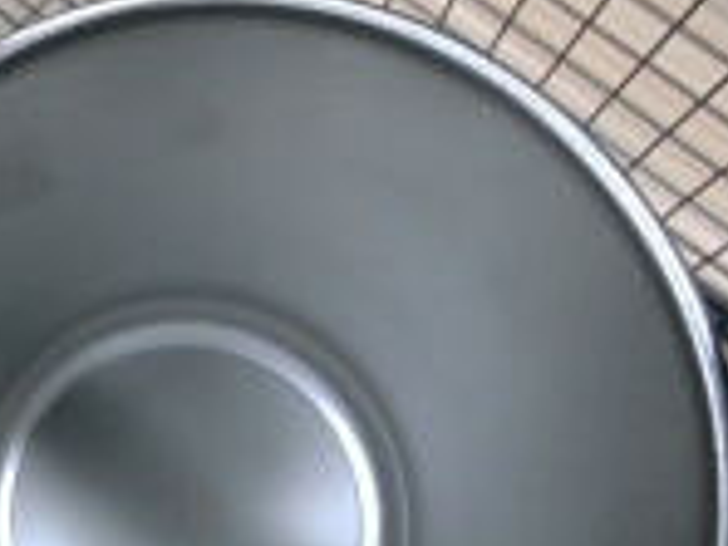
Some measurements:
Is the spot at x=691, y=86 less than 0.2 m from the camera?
No
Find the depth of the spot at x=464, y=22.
That's 277 mm.
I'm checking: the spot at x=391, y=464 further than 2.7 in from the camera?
Yes
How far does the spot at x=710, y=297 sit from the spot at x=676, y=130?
Just about 43 mm.
